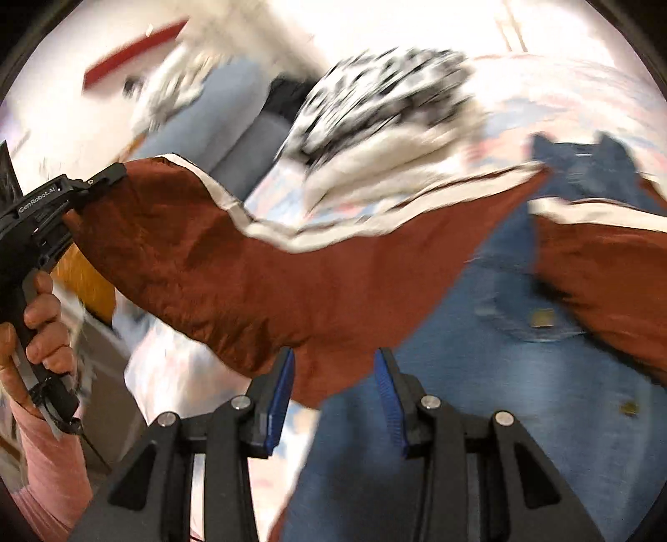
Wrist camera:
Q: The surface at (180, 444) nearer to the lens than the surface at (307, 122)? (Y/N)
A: Y.
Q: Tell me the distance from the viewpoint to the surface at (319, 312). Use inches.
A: 10.3
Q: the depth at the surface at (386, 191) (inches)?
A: 14.0
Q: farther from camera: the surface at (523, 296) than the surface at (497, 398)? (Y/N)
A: Y.
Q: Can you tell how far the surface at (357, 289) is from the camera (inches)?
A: 10.2
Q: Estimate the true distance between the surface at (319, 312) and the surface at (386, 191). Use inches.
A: 8.3
